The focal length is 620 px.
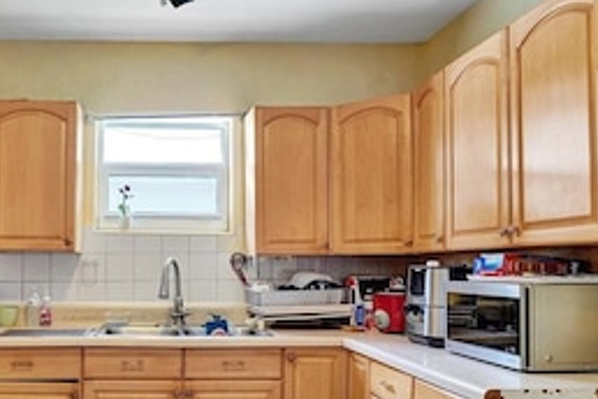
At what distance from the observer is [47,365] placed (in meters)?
2.59

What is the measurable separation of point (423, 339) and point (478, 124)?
913 mm

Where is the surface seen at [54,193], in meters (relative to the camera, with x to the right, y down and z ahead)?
(-1.25, -0.03, 3.02)

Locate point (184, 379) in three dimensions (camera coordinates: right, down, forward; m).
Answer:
(-0.53, 0.82, 2.72)

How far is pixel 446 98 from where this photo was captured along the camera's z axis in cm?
287

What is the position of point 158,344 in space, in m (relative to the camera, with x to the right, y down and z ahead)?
(-0.64, 0.66, 2.71)

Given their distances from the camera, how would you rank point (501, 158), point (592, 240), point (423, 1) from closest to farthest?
point (592, 240) < point (501, 158) < point (423, 1)

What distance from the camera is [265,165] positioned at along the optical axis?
10.8 ft

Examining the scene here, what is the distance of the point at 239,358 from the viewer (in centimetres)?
280

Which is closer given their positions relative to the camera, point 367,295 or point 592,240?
point 592,240

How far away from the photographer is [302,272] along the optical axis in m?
3.53

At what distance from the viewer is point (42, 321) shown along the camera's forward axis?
10.2 ft

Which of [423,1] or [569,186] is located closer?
[569,186]

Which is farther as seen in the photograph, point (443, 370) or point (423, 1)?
point (423, 1)

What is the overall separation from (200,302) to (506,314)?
171 centimetres

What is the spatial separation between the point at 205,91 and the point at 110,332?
1.45m

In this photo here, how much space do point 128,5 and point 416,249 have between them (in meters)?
1.80

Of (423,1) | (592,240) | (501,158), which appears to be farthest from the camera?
(423,1)

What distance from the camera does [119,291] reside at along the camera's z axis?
333cm

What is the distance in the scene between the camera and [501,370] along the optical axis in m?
2.14

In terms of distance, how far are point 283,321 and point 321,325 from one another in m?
0.20

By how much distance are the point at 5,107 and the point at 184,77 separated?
3.26 ft

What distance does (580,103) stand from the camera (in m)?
2.07
